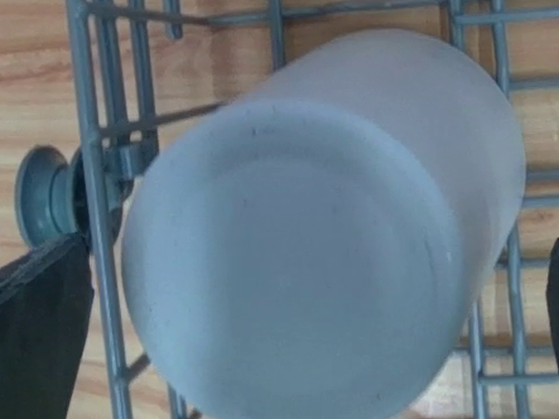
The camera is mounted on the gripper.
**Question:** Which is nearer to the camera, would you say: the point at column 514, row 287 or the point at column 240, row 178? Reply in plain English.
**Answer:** Should be the point at column 240, row 178.

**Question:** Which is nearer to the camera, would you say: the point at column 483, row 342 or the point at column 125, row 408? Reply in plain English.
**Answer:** Should be the point at column 125, row 408.

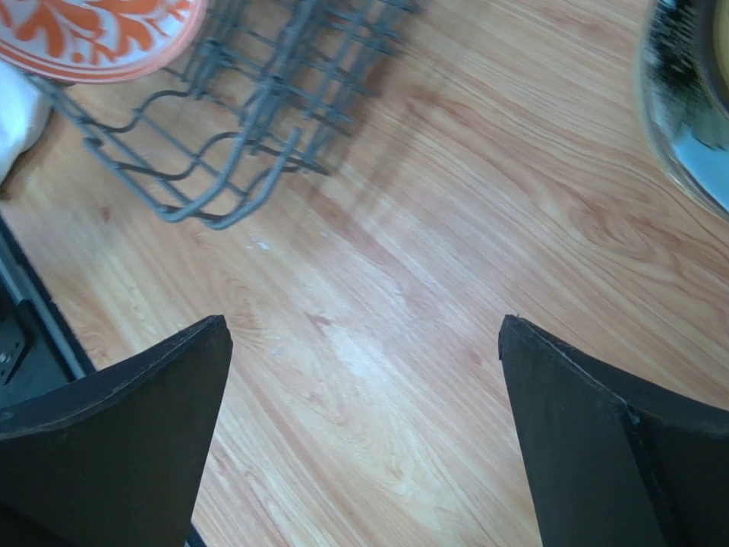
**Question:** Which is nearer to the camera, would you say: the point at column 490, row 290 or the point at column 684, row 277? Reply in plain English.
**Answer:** Should be the point at column 684, row 277.

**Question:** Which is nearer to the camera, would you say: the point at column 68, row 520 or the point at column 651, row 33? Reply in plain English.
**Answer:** Should be the point at column 68, row 520.

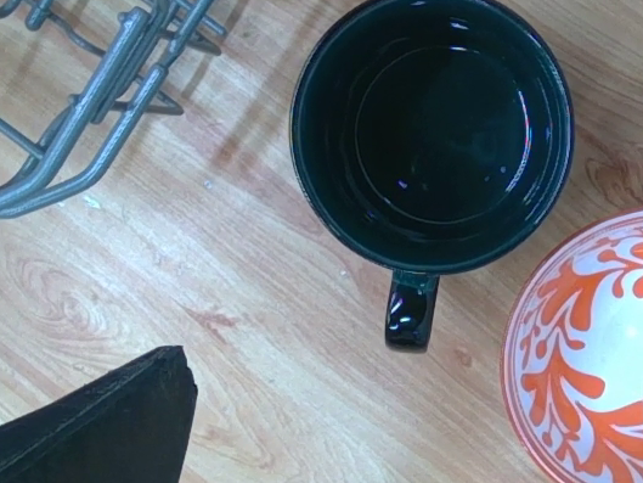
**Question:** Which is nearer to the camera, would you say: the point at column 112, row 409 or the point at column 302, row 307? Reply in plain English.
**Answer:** Should be the point at column 112, row 409.

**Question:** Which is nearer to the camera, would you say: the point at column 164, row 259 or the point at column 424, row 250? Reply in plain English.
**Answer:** Should be the point at column 424, row 250.

